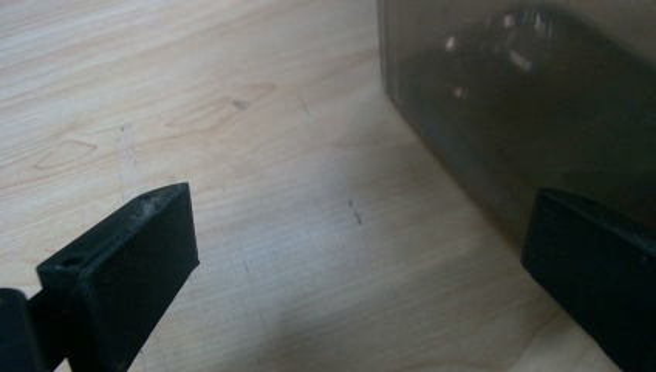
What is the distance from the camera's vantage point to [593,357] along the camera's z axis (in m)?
0.115

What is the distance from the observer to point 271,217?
0.148 m

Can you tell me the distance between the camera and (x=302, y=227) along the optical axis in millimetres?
145

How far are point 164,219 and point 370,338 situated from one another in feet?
0.288

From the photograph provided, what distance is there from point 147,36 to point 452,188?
206 millimetres

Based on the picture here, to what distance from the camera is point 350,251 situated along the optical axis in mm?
138

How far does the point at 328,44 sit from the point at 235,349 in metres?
0.163

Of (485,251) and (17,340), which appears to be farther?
(485,251)

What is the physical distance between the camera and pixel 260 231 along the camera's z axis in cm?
14.5

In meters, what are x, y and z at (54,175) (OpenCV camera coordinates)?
(-0.139, -0.005, 0.169)

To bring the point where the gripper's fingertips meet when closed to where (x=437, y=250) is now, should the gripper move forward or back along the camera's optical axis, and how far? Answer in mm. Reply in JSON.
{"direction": "forward", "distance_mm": 23}

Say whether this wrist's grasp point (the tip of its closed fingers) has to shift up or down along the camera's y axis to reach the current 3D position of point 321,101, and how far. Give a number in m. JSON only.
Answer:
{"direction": "up", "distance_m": 0.050}

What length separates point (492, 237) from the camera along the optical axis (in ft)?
0.446

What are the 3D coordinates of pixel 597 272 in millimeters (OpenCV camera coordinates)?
(55, 18, 67)

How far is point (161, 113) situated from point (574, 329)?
21.0 cm

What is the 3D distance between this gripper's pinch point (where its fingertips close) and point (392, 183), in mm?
43

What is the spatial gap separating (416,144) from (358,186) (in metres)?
0.036

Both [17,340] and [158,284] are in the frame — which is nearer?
[17,340]

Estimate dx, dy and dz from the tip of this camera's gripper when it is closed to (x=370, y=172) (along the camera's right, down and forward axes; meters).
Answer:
(0.010, -0.012, 0.041)

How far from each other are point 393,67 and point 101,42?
7.38 inches

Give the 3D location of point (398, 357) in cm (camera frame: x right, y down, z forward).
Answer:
(2.6, 6.2, 12.0)

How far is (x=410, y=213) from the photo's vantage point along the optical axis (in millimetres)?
144

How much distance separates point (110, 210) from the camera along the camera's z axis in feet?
0.516

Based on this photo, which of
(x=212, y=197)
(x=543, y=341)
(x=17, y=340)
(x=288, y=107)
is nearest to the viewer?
(x=17, y=340)

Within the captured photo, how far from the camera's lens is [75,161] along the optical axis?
0.172 m

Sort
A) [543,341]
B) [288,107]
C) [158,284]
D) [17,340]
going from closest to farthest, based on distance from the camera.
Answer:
[17,340], [158,284], [543,341], [288,107]

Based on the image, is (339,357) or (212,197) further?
(212,197)
